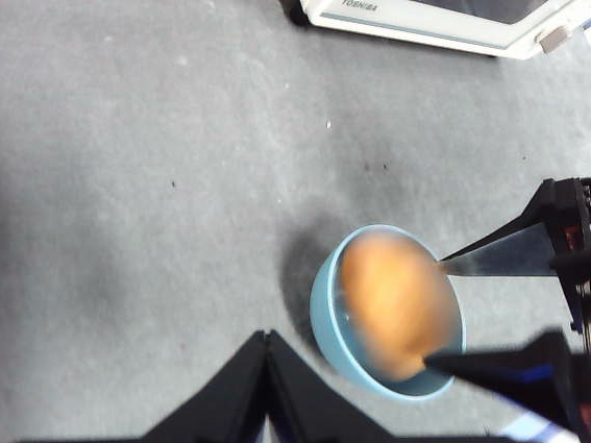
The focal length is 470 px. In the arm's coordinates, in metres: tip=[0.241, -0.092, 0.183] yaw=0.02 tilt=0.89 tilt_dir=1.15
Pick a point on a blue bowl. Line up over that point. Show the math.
Blue bowl: at (342, 348)
Going straight down, the gripper lands at: (119, 419)
Offset right in the image ≈ 0.120 m
Offset up in the image ≈ 0.042 m
Image right, in the arm's axes = (cos(yaw), sin(yaw)) = (cos(0.02), sin(0.02)) = (1.000, 0.020)
Image up, in the arm's axes = (-sin(yaw), cos(yaw)) = (-0.020, 1.000)
Move = offset right · image right + offset up · image up = 0.120 · (1.000, 0.020) + 0.042 · (-0.020, 1.000) = (0.119, 0.044) m
Target = tip + move = (0.241, -0.092) + (0.119, 0.044) = (0.360, -0.048) m
Distance to move = √(0.119² + 0.044²) = 0.127 m
Already lined up (within 0.02 m)? 0.127 ≥ 0.02, so no
